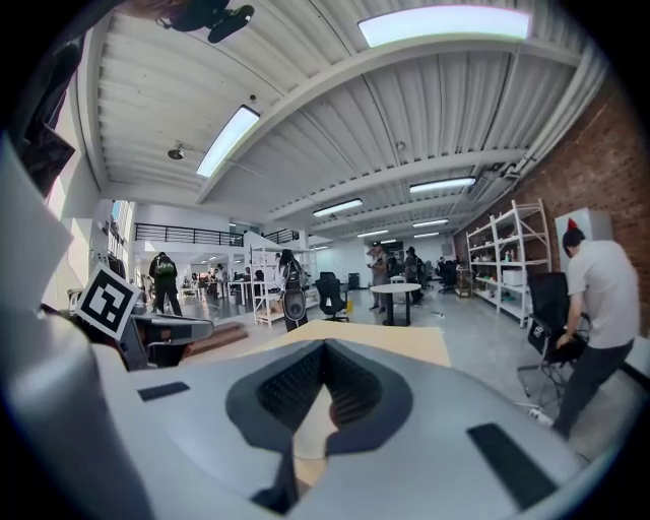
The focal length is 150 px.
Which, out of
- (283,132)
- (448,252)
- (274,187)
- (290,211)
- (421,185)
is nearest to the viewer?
(283,132)

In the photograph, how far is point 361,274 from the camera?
535.5 centimetres

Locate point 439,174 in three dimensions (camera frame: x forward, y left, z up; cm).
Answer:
(237.8, -221.9, 168.5)

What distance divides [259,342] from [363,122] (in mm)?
3589

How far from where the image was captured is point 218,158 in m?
1.305

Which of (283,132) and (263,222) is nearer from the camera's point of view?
(283,132)

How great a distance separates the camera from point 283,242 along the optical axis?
18.531ft

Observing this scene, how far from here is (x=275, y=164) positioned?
81.22 inches

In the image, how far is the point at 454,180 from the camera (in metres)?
1.922

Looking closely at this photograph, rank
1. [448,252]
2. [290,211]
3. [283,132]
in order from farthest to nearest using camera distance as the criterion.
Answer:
[448,252]
[290,211]
[283,132]

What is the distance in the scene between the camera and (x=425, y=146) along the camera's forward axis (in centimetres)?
174.8

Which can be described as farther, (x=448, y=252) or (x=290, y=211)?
(x=448, y=252)

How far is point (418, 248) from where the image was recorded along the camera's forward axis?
4906 mm

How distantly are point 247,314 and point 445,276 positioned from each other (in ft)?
20.829

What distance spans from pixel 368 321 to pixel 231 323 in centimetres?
292.3

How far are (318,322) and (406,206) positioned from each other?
397.7 centimetres

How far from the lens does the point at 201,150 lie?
1.425m

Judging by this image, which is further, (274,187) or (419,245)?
(419,245)

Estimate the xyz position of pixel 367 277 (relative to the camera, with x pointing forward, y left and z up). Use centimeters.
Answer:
(528.6, -144.6, -63.1)

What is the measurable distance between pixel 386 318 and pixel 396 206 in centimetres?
297.4

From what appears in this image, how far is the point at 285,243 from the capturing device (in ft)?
18.303

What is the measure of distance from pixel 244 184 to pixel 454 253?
6.324 metres

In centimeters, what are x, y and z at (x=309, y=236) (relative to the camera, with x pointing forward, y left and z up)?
(516.2, 57.5, 81.2)
